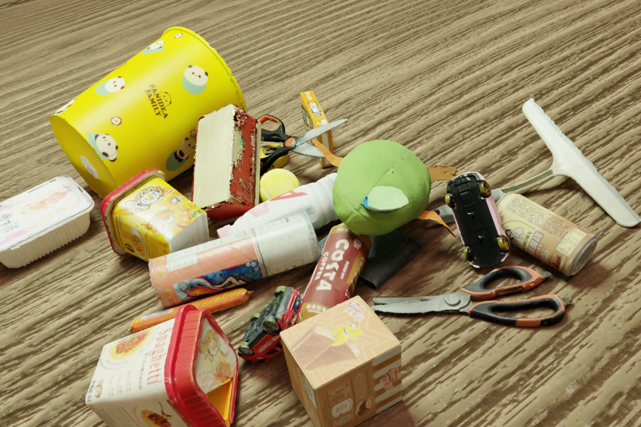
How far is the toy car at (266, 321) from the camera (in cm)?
59.5
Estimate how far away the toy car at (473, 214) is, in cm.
68.3
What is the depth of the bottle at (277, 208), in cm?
78.0
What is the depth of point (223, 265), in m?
0.68
